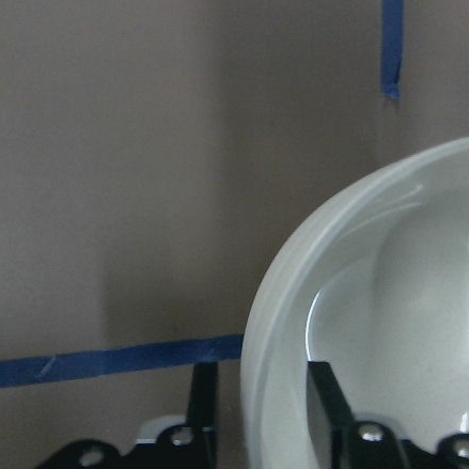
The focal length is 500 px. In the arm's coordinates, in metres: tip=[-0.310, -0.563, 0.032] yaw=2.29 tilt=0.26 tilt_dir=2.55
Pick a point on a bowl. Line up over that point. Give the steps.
Bowl: at (435, 298)
Spot straight below the gripper: (232, 355)
Error right in the image ~ 0.087 m
Error up in the image ~ 0.018 m
Image right, in the arm's axes = (cos(yaw), sin(yaw)) = (cos(2.29), sin(2.29)) = (-0.659, 0.752)
Image up, in the arm's axes = (-sin(yaw), cos(yaw)) = (-0.752, -0.659)
Move = error right * image right + error up * image up = 0.087 * (-0.659, 0.752) + 0.018 * (-0.752, -0.659) = (-0.071, 0.054) m
Target = tip + move = (-0.310, -0.563) + (-0.071, 0.054) = (-0.381, -0.509) m
Length of the move = sqrt((-0.071)**2 + 0.054**2) = 0.089 m
Lined up before moving (within 0.02 m)? 0.089 >= 0.02, so no
